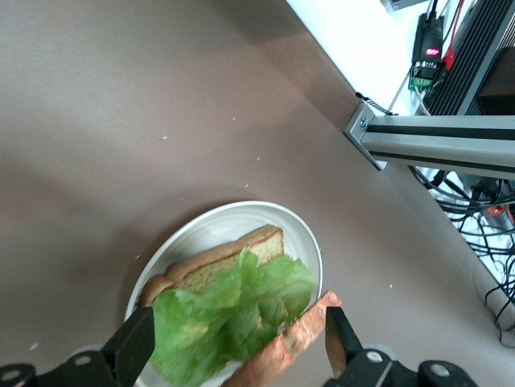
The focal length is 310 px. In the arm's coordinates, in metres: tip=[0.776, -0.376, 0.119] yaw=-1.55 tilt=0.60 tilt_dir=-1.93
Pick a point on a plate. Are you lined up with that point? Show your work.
Plate: at (222, 225)
Spot straight below the gripper: (175, 241)
Error right in the picture ~ 0.044 m
Error up in the picture ~ 0.003 m
Picture right, in the arm's axes = (cos(yaw), sin(yaw)) = (cos(-1.55), sin(-1.55)) = (0.021, -1.000)
Picture up, in the arm's axes = (-sin(yaw), cos(yaw)) = (1.000, 0.021)
Move = error right * picture right + error up * picture up = 0.044 * (0.021, -1.000) + 0.003 * (1.000, 0.021) = (0.004, -0.044) m
Target = tip + move = (0.776, -0.376) + (0.004, -0.044) = (0.780, -0.420) m
Distance to move = sqrt(0.004**2 + (-0.044)**2) = 0.044 m
Lined up (within 0.02 m)? 0.044 >= 0.02, so no
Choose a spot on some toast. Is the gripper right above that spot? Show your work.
Toast: at (194, 274)
Spot straight below the gripper: (175, 241)
Error right in the picture ~ 0.007 m
Error up in the picture ~ -0.023 m
Picture right, in the arm's axes = (cos(yaw), sin(yaw)) = (cos(-1.55), sin(-1.55)) = (0.021, -1.000)
Picture up, in the arm's axes = (-sin(yaw), cos(yaw)) = (1.000, 0.021)
Move = error right * picture right + error up * picture up = 0.007 * (0.021, -1.000) + (-0.023) * (1.000, 0.021) = (-0.023, -0.007) m
Target = tip + move = (0.776, -0.376) + (-0.023, -0.007) = (0.753, -0.383) m
Distance to move = sqrt((-0.023)**2 + (-0.007)**2) = 0.024 m
Lined up (within 0.02 m)? 0.024 >= 0.02, so no
